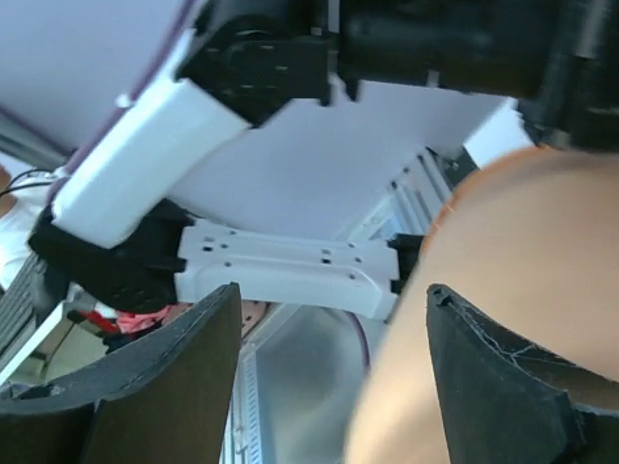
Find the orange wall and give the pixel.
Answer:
[576, 261]

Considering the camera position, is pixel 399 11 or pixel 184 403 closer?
pixel 184 403

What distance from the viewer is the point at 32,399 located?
0.07 metres

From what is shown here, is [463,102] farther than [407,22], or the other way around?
[463,102]

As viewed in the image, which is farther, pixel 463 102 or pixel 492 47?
pixel 463 102

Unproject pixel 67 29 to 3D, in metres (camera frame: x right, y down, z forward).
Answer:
(-0.274, -0.230, 0.595)

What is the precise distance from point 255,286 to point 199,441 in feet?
1.17

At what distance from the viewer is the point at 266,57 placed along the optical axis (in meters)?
0.26

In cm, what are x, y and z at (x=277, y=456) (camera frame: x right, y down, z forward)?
(-4.7, 33.2, 75.4)

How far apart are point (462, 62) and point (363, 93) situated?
45.2 cm

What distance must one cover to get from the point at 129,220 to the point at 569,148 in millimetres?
300

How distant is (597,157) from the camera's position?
0.890ft

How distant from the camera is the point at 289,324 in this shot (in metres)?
0.88

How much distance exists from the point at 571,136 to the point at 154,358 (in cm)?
25.0

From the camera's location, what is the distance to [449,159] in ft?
2.47

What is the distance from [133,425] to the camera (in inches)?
2.79

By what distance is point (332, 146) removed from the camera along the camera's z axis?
0.75 m

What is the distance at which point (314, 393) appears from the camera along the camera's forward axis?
0.74 meters
